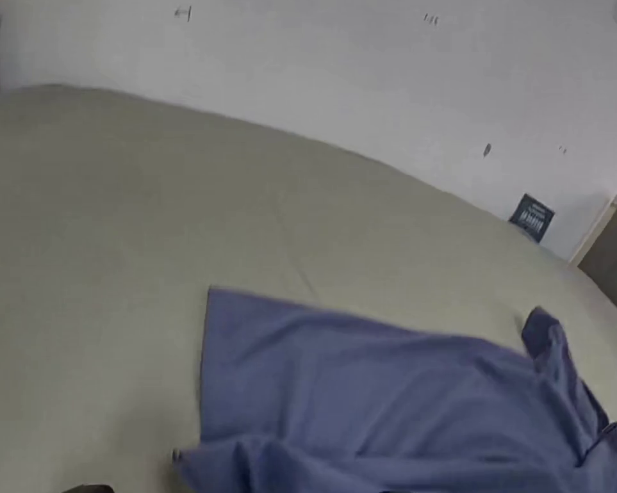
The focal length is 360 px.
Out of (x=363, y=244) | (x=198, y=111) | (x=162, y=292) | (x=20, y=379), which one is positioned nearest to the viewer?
(x=20, y=379)

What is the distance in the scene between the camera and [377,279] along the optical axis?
441mm

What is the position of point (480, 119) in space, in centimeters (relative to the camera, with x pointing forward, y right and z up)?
(96.2, 49.1, 38.3)

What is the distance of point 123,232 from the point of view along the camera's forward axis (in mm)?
353

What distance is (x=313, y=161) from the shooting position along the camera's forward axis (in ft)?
2.44

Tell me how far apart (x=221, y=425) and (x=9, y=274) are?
23.9 centimetres

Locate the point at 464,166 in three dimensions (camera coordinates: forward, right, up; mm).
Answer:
(1034, 461, 255)

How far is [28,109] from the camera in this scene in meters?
0.63

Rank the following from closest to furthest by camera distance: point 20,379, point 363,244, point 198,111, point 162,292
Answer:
point 20,379, point 162,292, point 363,244, point 198,111

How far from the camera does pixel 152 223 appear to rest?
0.38 meters

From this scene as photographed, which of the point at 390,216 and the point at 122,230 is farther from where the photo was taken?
the point at 390,216

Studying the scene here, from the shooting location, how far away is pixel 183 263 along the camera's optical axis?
1.123ft

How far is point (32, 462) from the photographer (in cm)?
14.6

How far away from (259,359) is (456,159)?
95.2 centimetres

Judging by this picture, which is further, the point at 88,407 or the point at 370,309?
the point at 370,309

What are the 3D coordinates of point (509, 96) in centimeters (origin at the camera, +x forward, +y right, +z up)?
(92.6, 58.0, 45.7)

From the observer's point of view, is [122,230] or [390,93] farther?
[390,93]

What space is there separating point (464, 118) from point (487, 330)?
0.72 meters

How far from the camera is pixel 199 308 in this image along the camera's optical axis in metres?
0.30

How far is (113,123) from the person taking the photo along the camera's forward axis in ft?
2.06

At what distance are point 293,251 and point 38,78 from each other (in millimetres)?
1003

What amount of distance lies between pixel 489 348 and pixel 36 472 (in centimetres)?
44.7

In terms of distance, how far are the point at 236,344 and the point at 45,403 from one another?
0.505 ft
